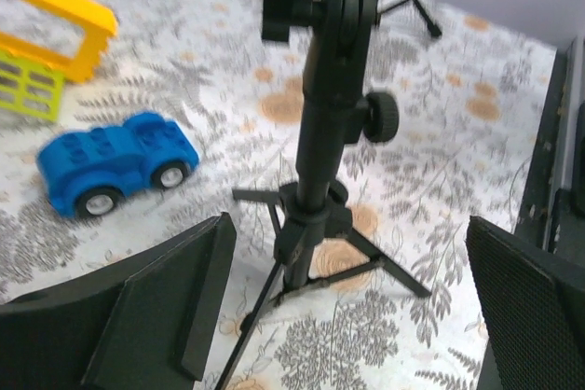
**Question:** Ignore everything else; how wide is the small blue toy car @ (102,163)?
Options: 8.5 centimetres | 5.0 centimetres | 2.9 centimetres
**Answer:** 5.0 centimetres

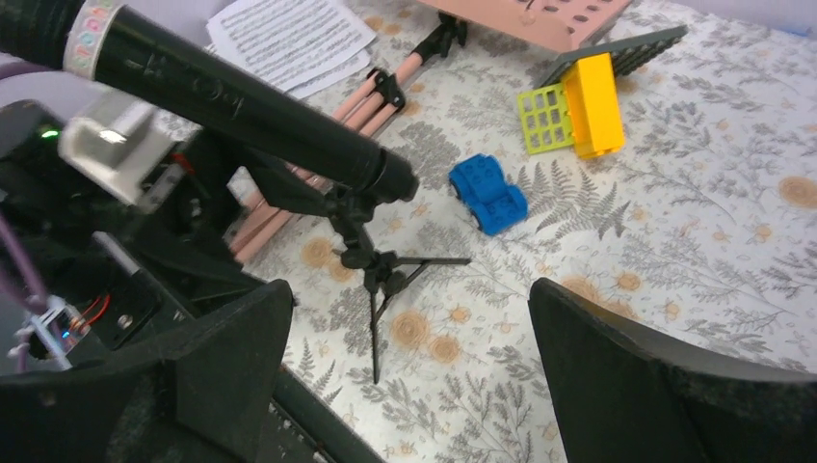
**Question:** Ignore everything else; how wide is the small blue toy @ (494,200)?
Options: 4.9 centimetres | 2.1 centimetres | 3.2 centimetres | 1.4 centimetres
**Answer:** 4.9 centimetres

